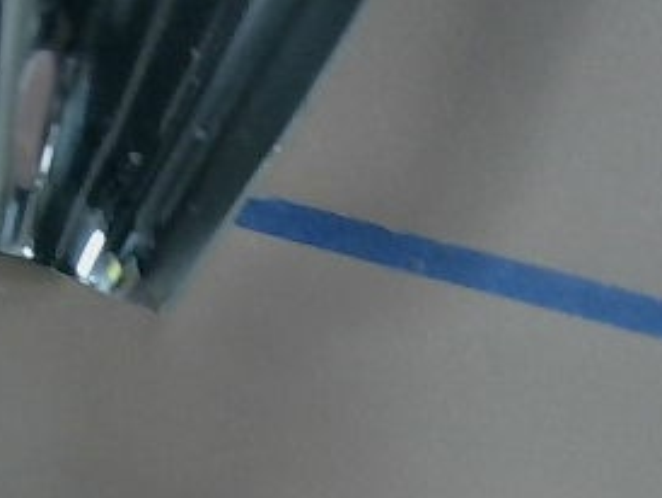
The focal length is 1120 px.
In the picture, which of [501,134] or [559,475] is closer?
[501,134]

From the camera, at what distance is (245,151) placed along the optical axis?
25.1cm

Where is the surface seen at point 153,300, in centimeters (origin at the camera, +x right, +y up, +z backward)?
(-4.5, -1.3, -27.9)

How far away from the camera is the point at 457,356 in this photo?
0.939 ft

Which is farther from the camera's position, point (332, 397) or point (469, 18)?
point (332, 397)

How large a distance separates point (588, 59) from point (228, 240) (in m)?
0.094

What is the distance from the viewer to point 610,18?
0.261 metres

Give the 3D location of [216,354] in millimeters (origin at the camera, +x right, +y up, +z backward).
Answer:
(-30, -27, -287)

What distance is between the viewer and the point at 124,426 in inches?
11.56

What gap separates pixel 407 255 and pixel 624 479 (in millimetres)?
85

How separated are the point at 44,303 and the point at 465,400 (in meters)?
0.111

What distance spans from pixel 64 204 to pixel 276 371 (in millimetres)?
70

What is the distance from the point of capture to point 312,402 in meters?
0.291

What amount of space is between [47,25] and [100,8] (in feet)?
0.041

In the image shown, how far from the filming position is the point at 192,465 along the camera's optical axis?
0.974ft

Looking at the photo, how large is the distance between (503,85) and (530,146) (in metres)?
0.016

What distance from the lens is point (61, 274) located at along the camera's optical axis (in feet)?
0.920

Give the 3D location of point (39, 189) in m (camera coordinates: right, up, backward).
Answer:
(-0.068, 0.014, -0.260)

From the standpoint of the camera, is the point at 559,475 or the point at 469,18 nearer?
the point at 469,18

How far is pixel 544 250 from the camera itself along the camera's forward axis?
0.277 meters

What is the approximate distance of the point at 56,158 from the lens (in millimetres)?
255
